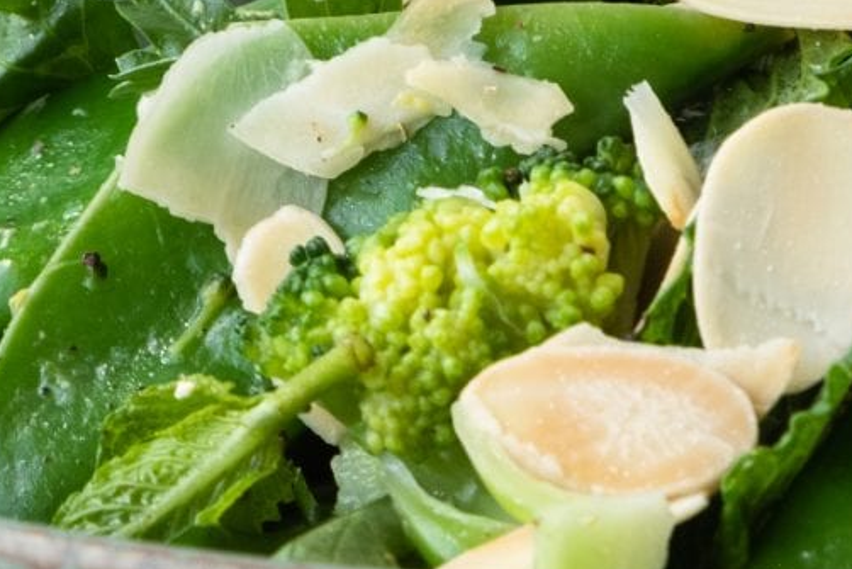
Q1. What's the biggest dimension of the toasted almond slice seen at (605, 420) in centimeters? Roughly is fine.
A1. 2 centimeters

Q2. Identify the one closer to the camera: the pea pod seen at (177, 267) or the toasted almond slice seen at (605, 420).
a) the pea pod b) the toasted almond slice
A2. b

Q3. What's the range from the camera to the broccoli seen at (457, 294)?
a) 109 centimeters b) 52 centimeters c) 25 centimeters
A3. c

